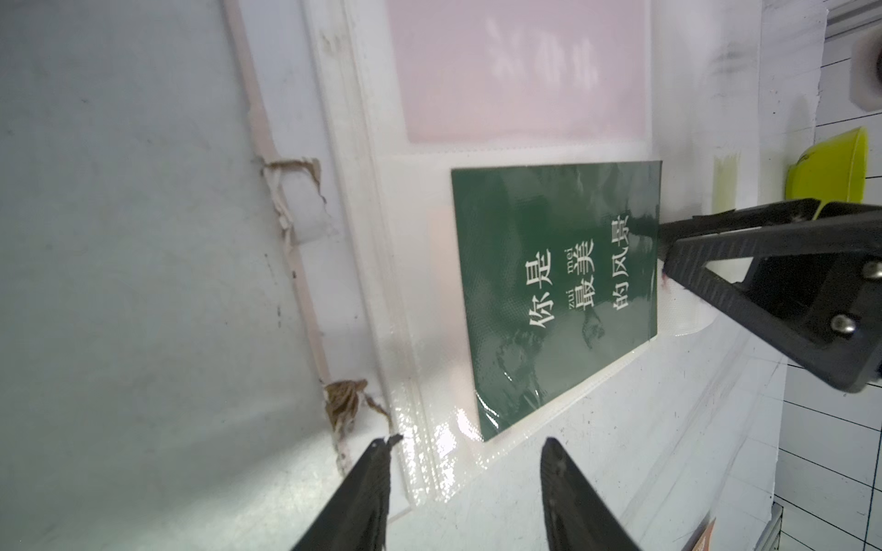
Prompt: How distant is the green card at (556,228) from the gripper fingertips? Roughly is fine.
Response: 0.09 m

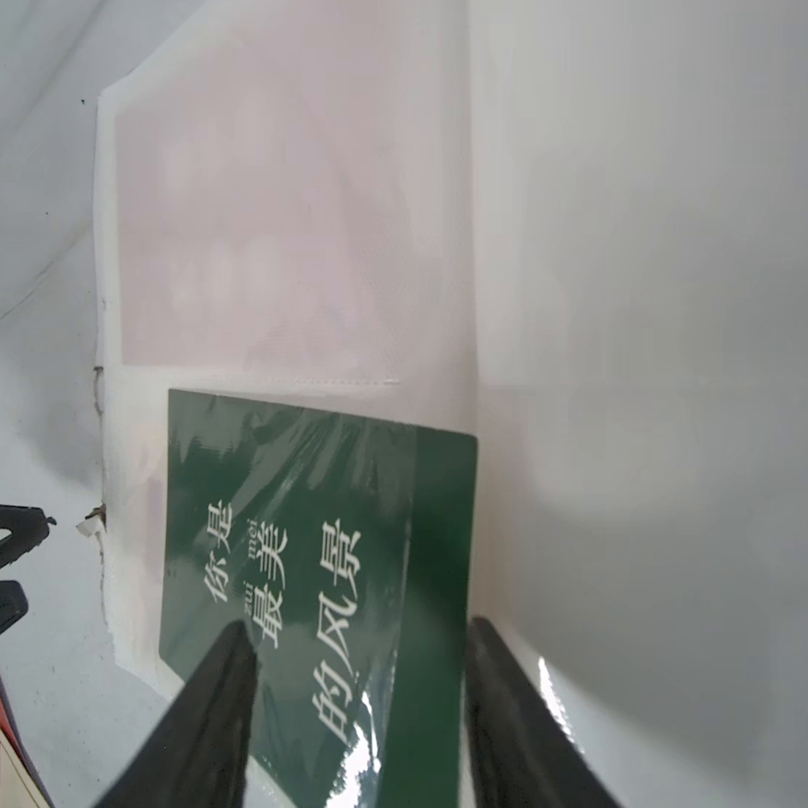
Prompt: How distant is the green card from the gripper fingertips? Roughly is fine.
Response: 0.04 m

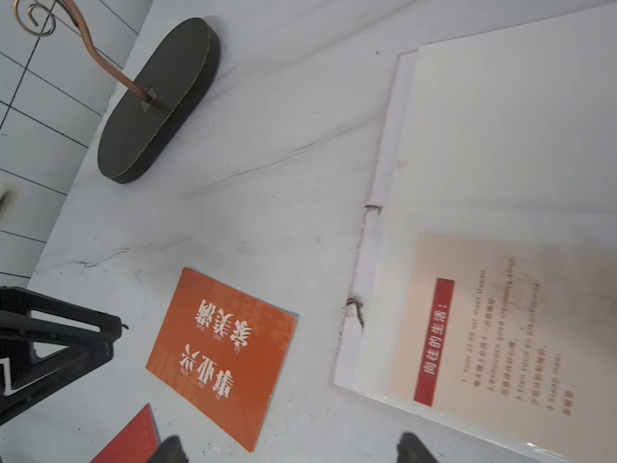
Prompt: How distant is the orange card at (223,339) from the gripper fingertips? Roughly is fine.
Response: 0.22 m

